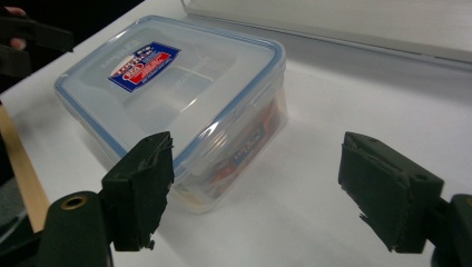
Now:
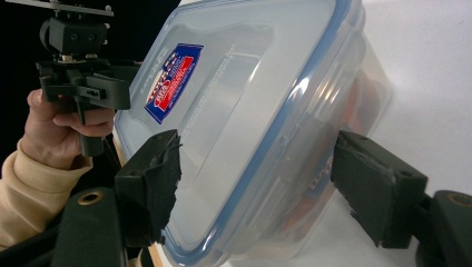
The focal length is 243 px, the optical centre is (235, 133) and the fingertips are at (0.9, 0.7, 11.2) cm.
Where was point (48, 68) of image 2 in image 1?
out of view
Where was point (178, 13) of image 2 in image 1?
[151, 20]
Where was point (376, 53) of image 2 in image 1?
[285, 91]
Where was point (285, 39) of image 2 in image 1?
[243, 63]
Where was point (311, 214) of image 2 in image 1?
[229, 178]
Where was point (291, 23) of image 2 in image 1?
[248, 56]
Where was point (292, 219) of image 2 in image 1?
[218, 176]
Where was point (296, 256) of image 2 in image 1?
[210, 211]
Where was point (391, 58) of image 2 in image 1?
[290, 100]
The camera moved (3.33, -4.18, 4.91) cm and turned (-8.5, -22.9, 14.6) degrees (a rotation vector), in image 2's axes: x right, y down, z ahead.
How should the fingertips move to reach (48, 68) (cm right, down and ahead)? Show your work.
Same point in image 1: out of view, so can't triangulate
Depth by eye: about 23.1 cm
Right of the camera: about -18.0 cm
Down from the camera: about -6.2 cm
From the fingertips = (right, down, depth) - fingertips = (-18.0, -6.2, 23.1) - (0.9, 0.7, 11.2) = (-18.9, -6.9, 11.9) cm
Between the fingers? no
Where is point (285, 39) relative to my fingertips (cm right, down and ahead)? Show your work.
Same point in image 1: (243, 63)
Lens distortion: small
With the camera's turn undone = (243, 63) rotated by (8.5, 22.9, -14.6) degrees = (323, 0)
Disparity in y = 0 - 39 = -39 px
Pixels from centre = 0 - 133 = -133 px
Depth = (focal length * move down - pixels from centre * move ahead) / disparity = (243 * (-4.18) - (-133) * 4.91) / (-39) = (-1015.74 - (-653.03)) / (-39) = -362.71 / (-39) = 9.3 cm
Right of the camera = (x - centre x) * depth / focal length = (285 - 235) * 9.3 / 243 = 1.9 cm
Down from the camera = (y - centre y) * depth / focal length = (39 - 133) * 9.3 / 243 = -3.6 cm
From the fingertips = (right, down, depth) - fingertips = (1.9, -3.6, 9.3) - (0.9, 0.7, 11.2) = (1.0, -4.3, -1.9) cm
Between the fingers? no
